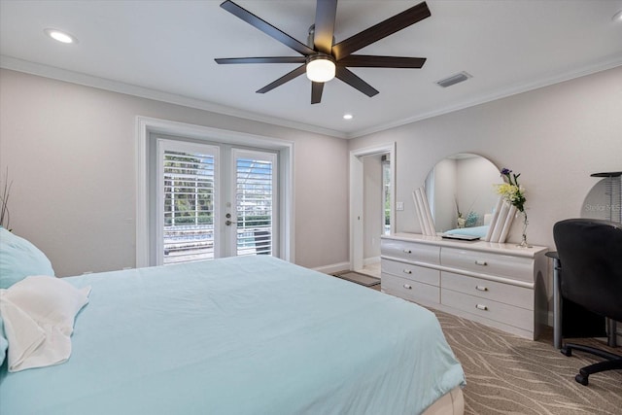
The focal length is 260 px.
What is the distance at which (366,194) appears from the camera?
5.27 meters

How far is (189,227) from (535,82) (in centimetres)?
435

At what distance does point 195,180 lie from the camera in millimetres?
3588

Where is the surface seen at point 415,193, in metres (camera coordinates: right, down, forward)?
(1.51, -0.20, 3.81)

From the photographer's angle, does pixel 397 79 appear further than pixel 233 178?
No

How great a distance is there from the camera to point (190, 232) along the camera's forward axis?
356cm

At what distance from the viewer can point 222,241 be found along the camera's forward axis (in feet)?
12.6

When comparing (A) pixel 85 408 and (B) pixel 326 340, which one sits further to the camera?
(B) pixel 326 340

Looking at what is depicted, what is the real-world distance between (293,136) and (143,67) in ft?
7.17

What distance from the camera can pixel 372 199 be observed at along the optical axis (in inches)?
211

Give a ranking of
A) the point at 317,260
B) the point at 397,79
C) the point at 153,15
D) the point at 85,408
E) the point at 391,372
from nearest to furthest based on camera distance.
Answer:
the point at 85,408
the point at 391,372
the point at 153,15
the point at 397,79
the point at 317,260

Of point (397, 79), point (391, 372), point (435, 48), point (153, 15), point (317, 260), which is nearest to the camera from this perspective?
point (391, 372)

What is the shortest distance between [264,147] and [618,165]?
159 inches

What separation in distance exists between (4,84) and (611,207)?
5616mm

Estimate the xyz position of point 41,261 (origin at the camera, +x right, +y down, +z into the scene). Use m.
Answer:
(-1.61, 0.33, 1.58)

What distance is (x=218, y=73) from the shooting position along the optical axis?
2650mm

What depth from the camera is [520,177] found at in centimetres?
293

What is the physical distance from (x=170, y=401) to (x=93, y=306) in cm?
104

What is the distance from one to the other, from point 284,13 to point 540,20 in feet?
5.94

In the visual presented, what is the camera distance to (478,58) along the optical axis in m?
2.36

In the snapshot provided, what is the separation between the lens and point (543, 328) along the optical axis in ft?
8.73

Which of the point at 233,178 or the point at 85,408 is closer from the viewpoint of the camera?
the point at 85,408

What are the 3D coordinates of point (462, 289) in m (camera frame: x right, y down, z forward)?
(1.65, 0.89, 2.89)
